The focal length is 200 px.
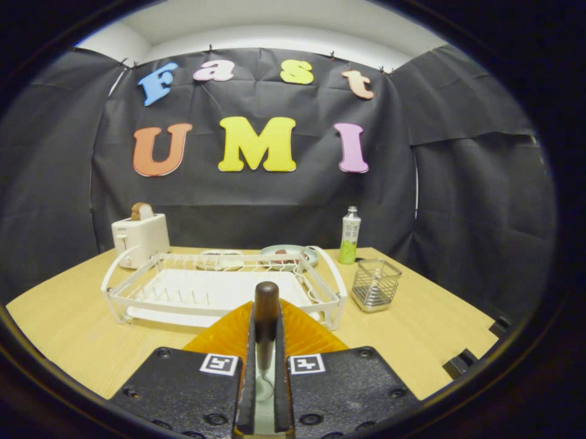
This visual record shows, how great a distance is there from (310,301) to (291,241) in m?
0.508

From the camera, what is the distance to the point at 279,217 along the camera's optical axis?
0.847m

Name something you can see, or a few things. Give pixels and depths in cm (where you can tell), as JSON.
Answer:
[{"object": "orange plate", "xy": [232, 335]}, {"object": "white dish rack", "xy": [222, 290], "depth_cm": 39.4}, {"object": "spoon", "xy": [266, 317]}, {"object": "wire basket", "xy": [376, 285]}]

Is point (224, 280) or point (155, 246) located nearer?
point (224, 280)

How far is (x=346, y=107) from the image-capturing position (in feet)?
2.771

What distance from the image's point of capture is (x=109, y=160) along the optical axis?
0.605 metres

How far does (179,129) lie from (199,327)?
34.99 inches

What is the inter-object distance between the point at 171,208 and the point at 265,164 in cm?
47.0

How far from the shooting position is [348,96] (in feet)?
2.746

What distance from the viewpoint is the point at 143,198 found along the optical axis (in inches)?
27.45

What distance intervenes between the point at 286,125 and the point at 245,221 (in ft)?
1.764

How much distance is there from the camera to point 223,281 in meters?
0.431

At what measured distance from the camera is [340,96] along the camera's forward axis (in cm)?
83.0

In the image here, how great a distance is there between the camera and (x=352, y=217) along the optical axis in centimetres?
61.3

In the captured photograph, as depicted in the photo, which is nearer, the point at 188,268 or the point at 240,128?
the point at 188,268

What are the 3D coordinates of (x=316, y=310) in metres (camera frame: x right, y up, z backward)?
(0.041, -0.160, -0.274)

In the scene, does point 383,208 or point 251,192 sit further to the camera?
point 383,208

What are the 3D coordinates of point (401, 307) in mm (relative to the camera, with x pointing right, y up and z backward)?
(246, -214, -337)
